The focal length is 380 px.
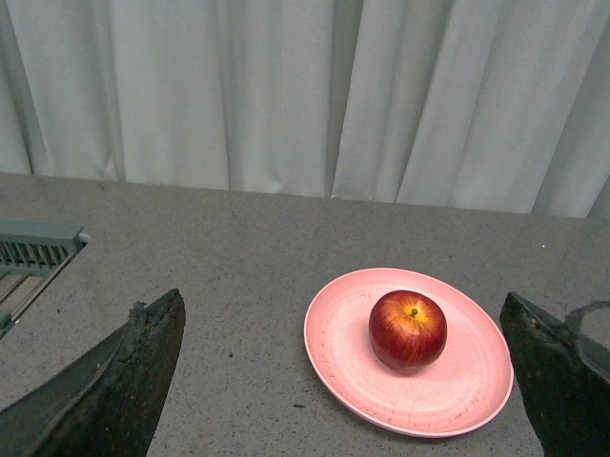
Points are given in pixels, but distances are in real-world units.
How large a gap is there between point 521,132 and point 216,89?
1.725 feet

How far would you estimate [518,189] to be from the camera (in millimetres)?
713

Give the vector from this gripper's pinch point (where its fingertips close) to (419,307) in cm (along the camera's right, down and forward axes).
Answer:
(10.8, 5.6, 28.6)

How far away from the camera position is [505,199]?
0.72 m

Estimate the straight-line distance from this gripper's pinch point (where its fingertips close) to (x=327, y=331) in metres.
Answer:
0.35

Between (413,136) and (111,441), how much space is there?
2.213ft

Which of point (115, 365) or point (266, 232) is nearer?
point (115, 365)

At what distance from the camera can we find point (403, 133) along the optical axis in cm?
66.6

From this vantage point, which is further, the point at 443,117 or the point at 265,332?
the point at 443,117

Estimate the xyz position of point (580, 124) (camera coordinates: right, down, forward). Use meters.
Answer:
(0.482, -0.192, 0.656)

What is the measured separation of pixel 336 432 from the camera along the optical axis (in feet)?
1.15

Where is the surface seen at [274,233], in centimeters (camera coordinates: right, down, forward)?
(-4.8, -0.1, 62.0)

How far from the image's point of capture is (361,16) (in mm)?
554

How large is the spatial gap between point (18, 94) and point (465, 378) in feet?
2.73

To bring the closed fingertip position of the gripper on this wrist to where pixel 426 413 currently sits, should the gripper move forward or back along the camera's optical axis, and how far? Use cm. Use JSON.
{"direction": "forward", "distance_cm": 26.6}

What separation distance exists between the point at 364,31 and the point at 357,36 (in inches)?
0.46

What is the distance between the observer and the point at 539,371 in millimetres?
83

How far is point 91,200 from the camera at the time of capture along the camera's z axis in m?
0.68

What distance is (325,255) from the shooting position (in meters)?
0.58

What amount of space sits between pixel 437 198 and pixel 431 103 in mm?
187

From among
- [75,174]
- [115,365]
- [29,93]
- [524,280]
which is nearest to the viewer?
[115,365]

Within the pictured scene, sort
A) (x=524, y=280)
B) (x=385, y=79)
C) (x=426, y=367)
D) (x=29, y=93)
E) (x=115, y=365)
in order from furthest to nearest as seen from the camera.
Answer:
(x=29, y=93)
(x=385, y=79)
(x=524, y=280)
(x=426, y=367)
(x=115, y=365)

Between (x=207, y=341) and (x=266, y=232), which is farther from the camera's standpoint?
(x=266, y=232)

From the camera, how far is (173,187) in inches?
28.86

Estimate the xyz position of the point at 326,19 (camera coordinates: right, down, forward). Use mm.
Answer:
(33, -323, 567)

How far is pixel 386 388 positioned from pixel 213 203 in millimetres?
446

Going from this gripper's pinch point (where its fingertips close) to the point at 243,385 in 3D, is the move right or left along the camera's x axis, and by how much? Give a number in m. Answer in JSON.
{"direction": "left", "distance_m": 0.072}
